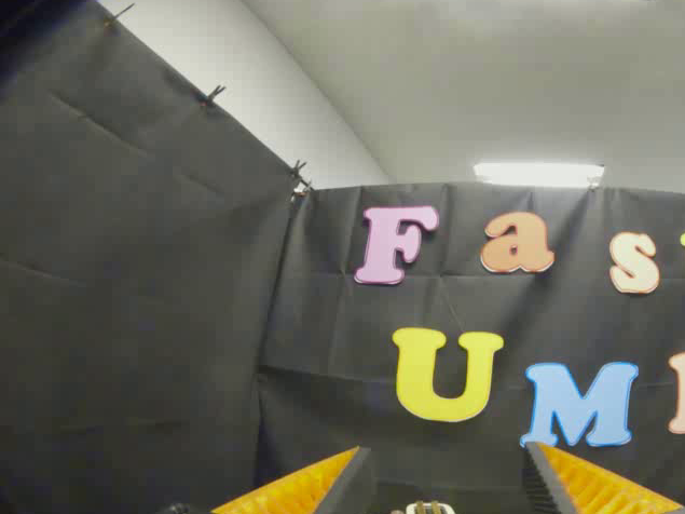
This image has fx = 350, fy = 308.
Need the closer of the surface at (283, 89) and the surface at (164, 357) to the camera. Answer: The surface at (164, 357)
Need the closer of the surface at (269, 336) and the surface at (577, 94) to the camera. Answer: The surface at (269, 336)
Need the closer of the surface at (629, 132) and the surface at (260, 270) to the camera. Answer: The surface at (260, 270)
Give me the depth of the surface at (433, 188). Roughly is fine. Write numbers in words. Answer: One hundred forty-one centimetres
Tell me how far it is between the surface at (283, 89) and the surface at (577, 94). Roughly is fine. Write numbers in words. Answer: Two hundred thirty centimetres
